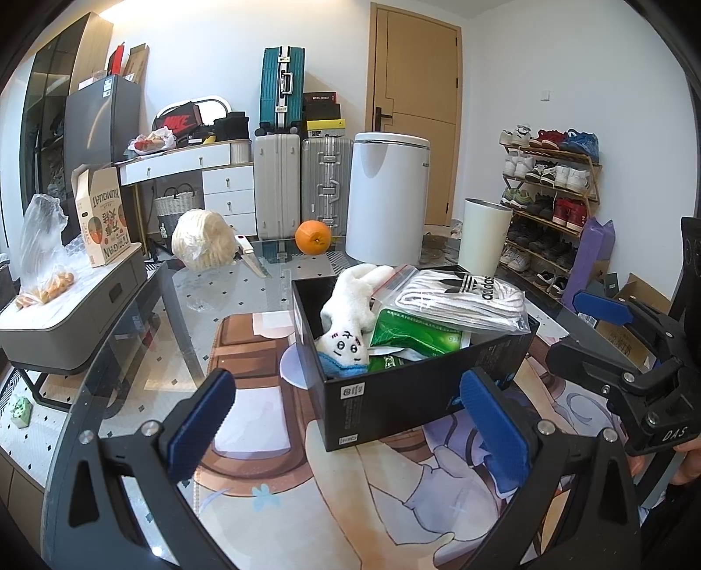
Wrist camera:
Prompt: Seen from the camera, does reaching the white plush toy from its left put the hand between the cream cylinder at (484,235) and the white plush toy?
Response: no

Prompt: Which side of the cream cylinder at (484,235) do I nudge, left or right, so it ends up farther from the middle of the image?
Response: left

